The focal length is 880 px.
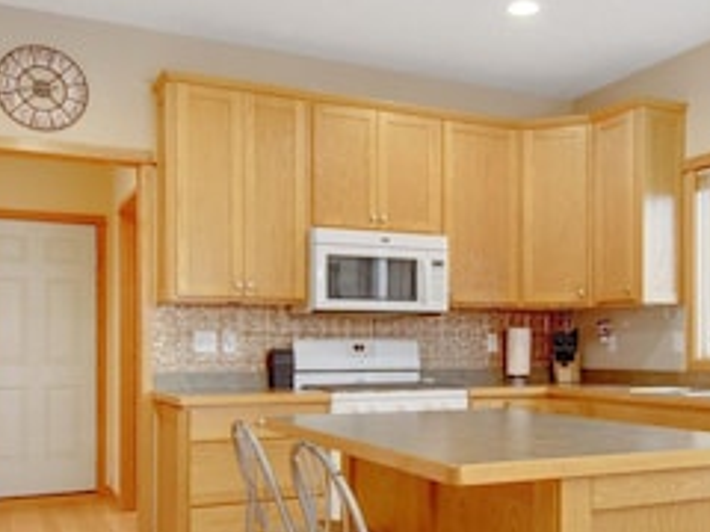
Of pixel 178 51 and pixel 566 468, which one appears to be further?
pixel 178 51

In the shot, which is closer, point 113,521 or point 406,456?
point 406,456

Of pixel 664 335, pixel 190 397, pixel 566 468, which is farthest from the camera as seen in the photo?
pixel 664 335

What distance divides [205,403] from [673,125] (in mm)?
2886

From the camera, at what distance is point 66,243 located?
6509 mm

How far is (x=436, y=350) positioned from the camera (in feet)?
17.2

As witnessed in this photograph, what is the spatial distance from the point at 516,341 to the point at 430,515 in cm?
313

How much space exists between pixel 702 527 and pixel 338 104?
3.39 metres

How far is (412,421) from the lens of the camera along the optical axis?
2.43 metres

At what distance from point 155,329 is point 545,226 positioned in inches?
89.4

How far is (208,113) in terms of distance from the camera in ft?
14.8

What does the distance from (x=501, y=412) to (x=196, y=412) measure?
177 cm

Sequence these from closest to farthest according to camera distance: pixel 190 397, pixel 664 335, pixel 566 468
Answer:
pixel 566 468 < pixel 190 397 < pixel 664 335

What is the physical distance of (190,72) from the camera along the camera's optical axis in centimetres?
462

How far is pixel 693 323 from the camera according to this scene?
181 inches

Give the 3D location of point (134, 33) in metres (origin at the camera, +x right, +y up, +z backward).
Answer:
(-1.07, 1.14, -4.65)

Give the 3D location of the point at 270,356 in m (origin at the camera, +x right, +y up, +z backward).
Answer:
(-0.42, -0.49, -4.68)

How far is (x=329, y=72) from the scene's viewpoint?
508cm

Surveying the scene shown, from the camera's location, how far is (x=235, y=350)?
478cm

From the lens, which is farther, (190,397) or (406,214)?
(406,214)

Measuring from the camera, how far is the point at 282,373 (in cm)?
462

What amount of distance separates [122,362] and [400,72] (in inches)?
106

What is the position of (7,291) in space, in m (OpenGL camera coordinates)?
(-2.35, -0.20, -6.32)
